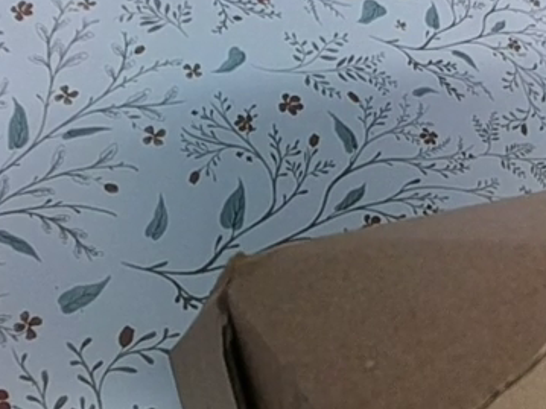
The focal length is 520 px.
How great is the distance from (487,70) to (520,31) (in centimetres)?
8.5

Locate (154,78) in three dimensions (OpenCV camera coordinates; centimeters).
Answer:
(-7.6, -8.1, 32.0)

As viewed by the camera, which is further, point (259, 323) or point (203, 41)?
point (203, 41)

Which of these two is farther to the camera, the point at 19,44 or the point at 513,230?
the point at 19,44

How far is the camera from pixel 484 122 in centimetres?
38.3

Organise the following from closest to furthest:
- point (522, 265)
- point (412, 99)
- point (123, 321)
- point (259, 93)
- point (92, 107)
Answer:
point (522, 265) → point (123, 321) → point (92, 107) → point (259, 93) → point (412, 99)

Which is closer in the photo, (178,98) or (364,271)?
(364,271)

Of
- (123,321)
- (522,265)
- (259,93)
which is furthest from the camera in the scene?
(259,93)

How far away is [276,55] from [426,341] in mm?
306

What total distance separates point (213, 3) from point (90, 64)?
0.331 feet

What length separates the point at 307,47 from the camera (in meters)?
0.360

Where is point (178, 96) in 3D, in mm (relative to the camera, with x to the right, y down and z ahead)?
(-60, -68, 320)

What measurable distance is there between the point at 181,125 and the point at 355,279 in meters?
0.241

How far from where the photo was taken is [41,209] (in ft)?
0.900

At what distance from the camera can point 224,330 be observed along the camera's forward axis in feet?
0.326

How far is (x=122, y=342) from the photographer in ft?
0.859

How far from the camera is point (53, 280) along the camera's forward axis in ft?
0.864

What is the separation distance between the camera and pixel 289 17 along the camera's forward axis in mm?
366

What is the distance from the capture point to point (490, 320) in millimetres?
69

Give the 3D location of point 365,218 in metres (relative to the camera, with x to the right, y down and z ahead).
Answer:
(0.059, 0.009, 0.326)

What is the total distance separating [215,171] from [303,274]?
0.709ft

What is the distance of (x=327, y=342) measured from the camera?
0.080 metres

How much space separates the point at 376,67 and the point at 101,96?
0.198 m
